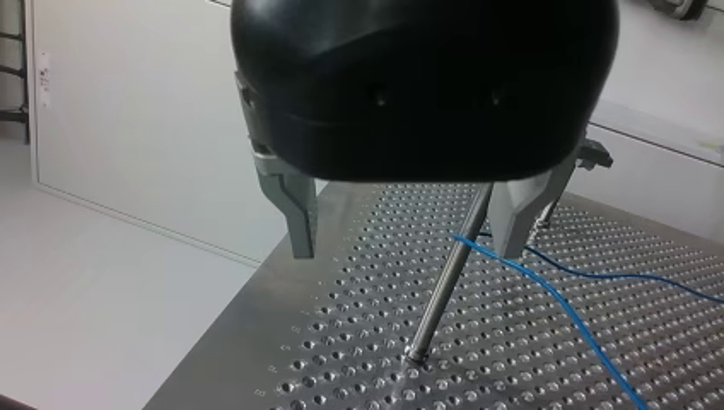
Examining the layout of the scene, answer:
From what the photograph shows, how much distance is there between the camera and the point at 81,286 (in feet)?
4.218

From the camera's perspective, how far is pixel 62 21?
4.357 feet

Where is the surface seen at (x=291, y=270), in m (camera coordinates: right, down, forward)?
(-0.060, 0.039, 0.408)

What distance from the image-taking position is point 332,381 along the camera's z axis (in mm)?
318

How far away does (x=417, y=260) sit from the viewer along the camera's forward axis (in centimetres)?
47.4

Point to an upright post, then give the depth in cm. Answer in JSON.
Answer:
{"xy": [444, 289], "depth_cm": 33.0}

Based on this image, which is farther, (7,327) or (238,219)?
(238,219)

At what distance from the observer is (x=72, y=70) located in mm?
1384

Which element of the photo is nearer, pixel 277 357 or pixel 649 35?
pixel 277 357

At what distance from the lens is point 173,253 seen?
1.495 m

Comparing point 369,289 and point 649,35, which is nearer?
point 369,289

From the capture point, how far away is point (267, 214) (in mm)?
1451

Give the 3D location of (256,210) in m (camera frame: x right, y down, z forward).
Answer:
(-0.311, -0.029, 1.453)

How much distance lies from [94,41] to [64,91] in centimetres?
18.8

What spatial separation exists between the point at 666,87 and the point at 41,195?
1766 millimetres

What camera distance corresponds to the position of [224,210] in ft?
4.847

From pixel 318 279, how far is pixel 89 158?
1345 millimetres

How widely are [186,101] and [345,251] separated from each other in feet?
3.461
